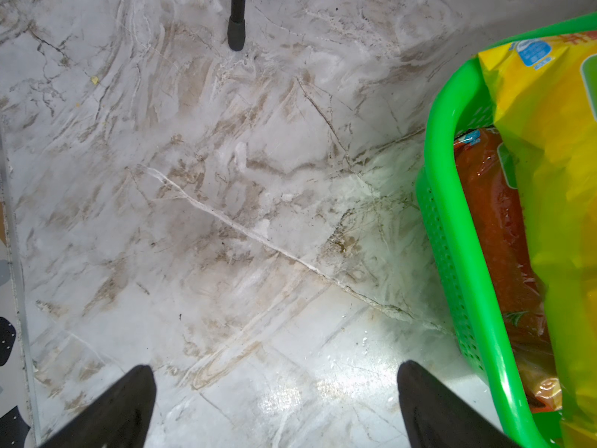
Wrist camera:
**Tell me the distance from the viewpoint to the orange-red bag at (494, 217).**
0.202 metres

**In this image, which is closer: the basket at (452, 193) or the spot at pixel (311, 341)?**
The basket at (452, 193)

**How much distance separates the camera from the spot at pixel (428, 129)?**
0.167 metres

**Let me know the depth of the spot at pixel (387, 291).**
0.244 metres

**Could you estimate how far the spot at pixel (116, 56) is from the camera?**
0.258 metres

